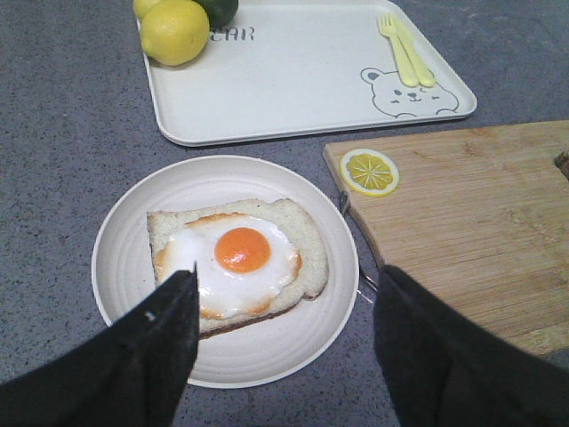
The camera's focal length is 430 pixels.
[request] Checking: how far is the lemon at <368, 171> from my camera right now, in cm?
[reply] Close to 42.2 centimetres.
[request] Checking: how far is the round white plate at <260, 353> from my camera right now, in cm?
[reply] Close to 30.9 centimetres.
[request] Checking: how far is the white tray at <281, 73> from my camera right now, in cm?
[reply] Close to 53.0 centimetres.
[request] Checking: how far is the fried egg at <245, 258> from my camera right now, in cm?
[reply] Close to 32.8 centimetres.
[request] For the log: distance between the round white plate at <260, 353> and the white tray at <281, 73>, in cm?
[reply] About 34.0 centimetres, straight-line.
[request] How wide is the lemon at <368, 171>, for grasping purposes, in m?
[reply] About 0.058 metres, judging by the image.
